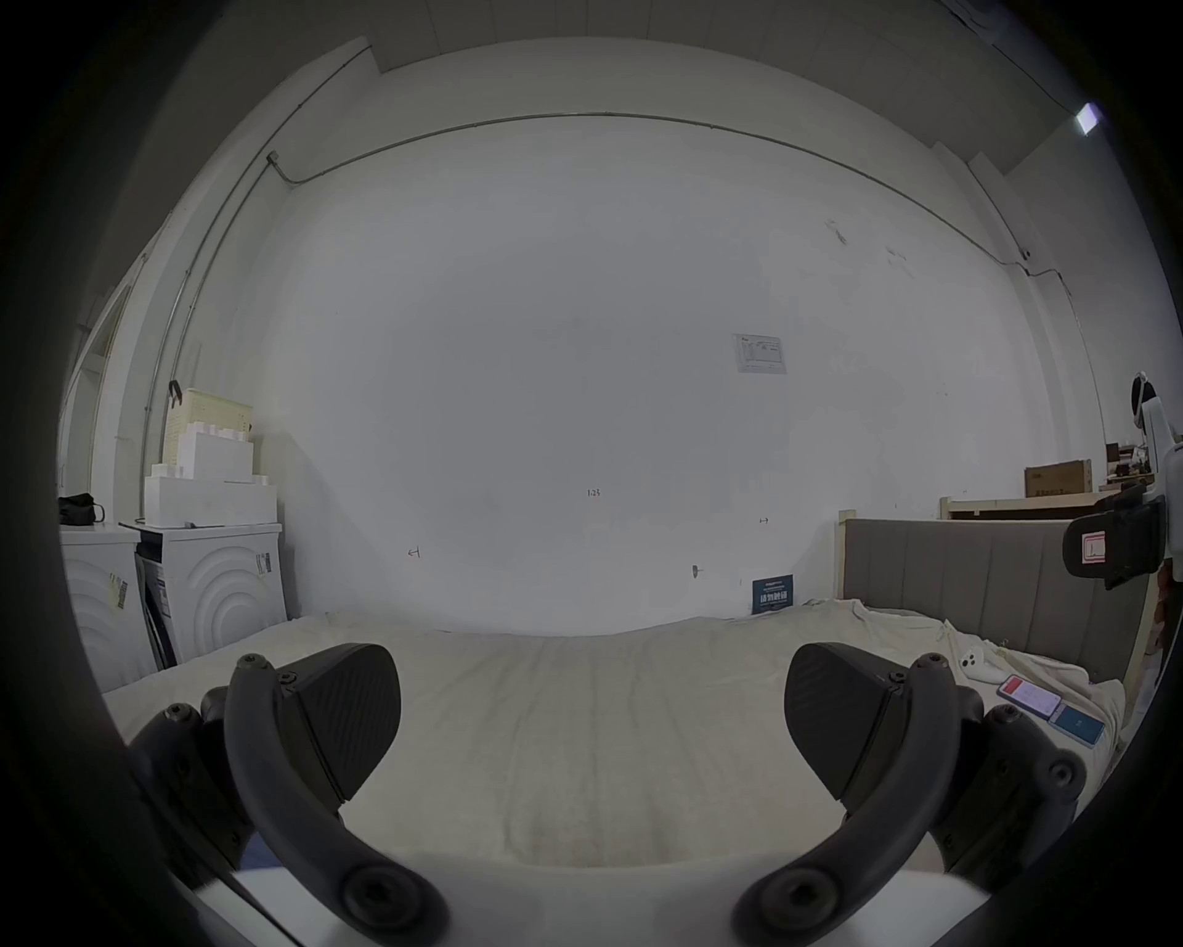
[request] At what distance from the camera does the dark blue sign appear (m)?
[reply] roughly 1.133m
